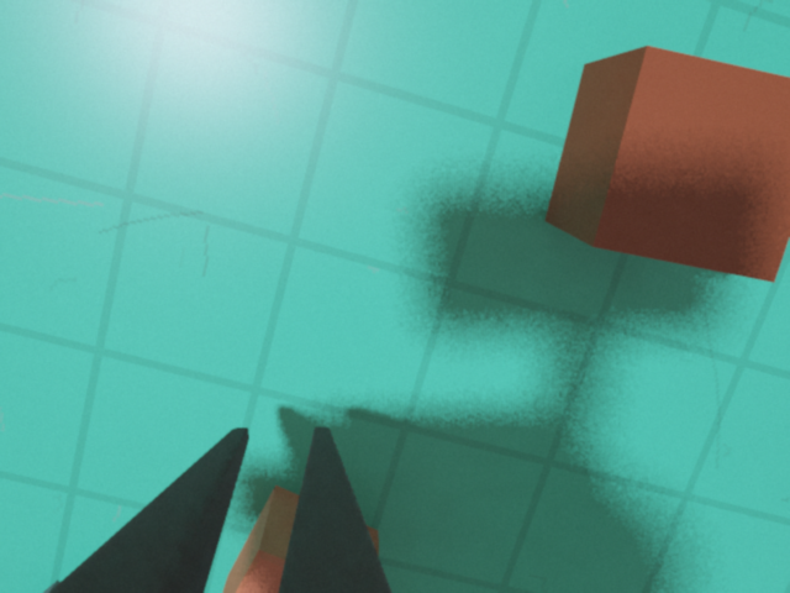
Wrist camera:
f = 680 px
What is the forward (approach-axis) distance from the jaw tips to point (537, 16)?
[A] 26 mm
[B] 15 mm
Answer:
A
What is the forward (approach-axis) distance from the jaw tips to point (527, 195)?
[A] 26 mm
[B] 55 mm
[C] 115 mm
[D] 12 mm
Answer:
A
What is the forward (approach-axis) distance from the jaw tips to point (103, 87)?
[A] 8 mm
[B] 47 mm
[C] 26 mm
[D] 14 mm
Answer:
C
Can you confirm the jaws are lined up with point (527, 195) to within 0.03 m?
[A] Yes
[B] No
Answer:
B
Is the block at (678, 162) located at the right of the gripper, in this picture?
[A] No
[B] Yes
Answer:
B
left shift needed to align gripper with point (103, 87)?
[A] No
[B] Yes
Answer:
B
